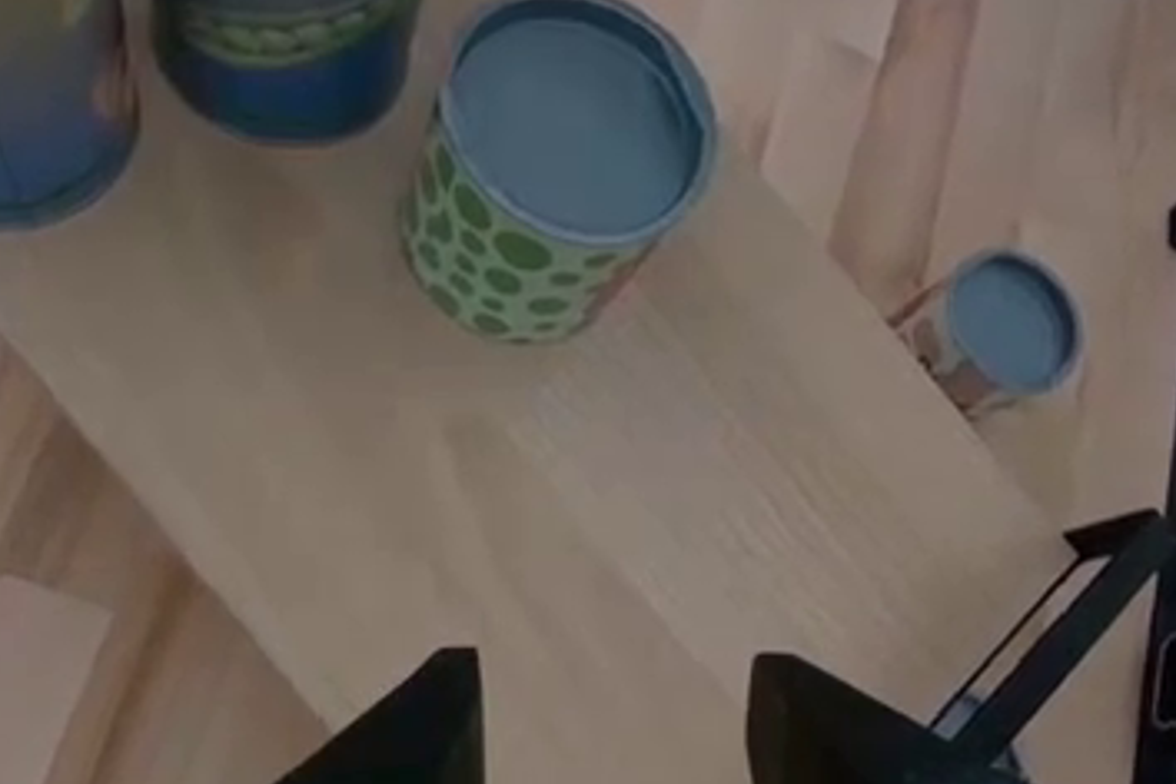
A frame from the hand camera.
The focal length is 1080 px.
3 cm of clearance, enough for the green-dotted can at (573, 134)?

no

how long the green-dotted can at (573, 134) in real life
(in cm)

8.4 cm

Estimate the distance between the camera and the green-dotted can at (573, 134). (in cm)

24.0 cm

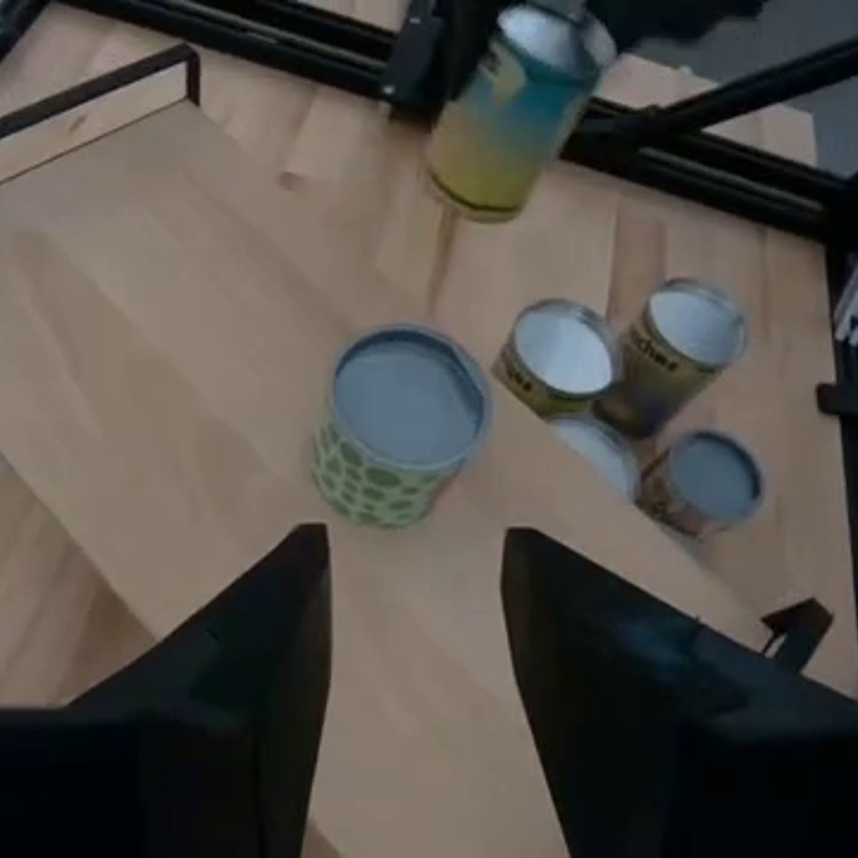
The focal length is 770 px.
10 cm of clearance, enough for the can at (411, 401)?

yes

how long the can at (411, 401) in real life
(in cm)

8.2 cm

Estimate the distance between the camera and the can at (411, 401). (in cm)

29.7 cm

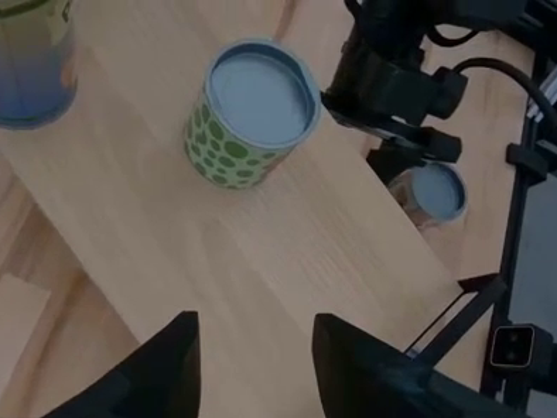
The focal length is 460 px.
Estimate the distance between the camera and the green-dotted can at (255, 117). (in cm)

24.0 cm

